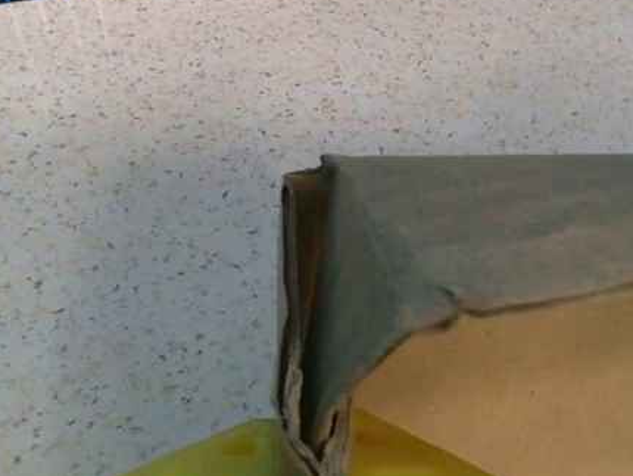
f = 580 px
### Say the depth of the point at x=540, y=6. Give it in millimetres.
398 millimeters

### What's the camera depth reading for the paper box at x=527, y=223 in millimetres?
70 millimeters

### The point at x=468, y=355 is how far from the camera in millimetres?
136 millimeters

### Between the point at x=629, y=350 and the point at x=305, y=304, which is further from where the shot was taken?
The point at x=629, y=350

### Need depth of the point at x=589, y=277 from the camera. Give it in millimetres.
62 millimeters

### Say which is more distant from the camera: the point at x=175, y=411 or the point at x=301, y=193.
The point at x=175, y=411

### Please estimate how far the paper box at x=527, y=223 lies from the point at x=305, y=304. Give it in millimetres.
31 millimeters

